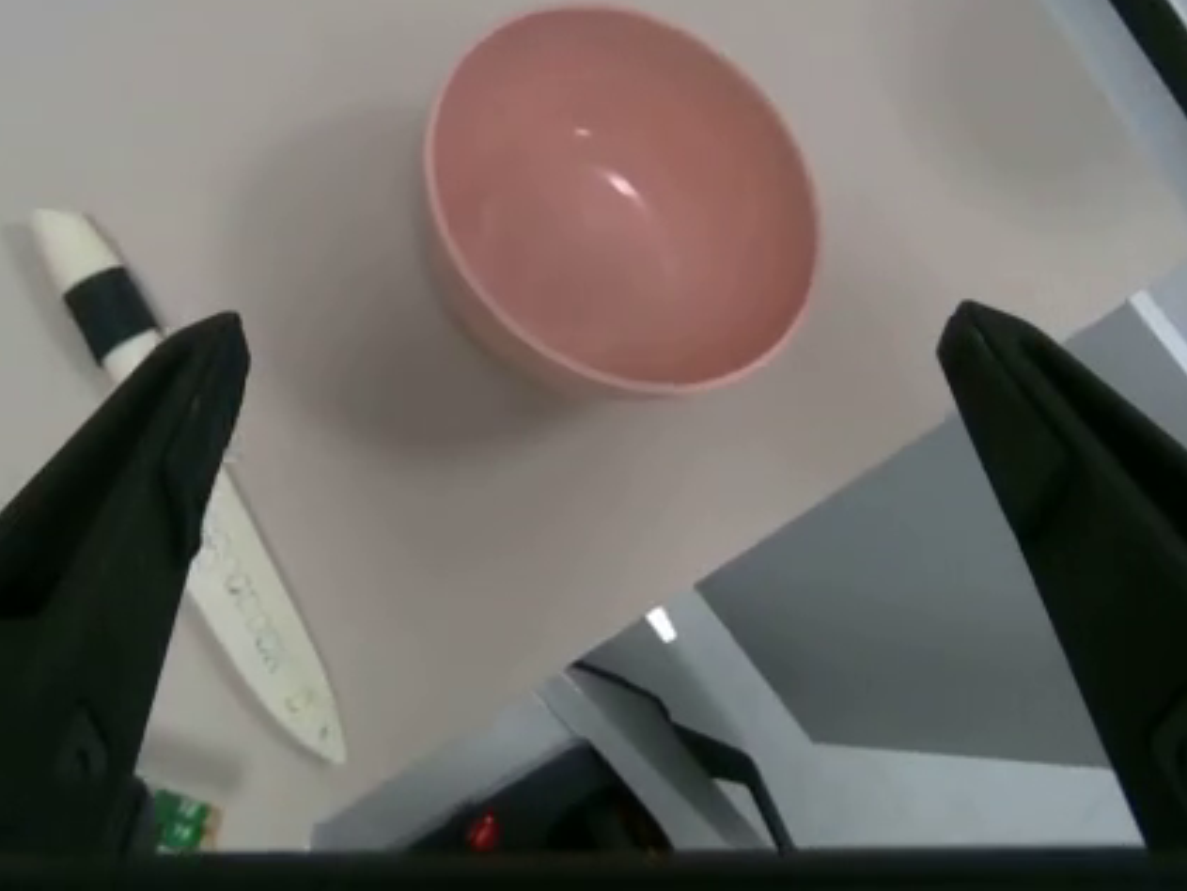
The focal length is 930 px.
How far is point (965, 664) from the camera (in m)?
0.808
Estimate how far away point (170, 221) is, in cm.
33.6
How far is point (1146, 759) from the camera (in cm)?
8.8
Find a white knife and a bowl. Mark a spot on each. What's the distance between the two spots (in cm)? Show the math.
White knife: at (235, 582), depth ≈ 29.8 cm
Bowl: at (616, 173), depth ≈ 38.1 cm
Gap in the image plane ≈ 20.0 cm
Depth gap = 38.1 - 29.8 = 8.3 cm
Total distance = √(gap in the image plane² + depth gap²) = √(20.0² + 8.3²) = 21.7 cm
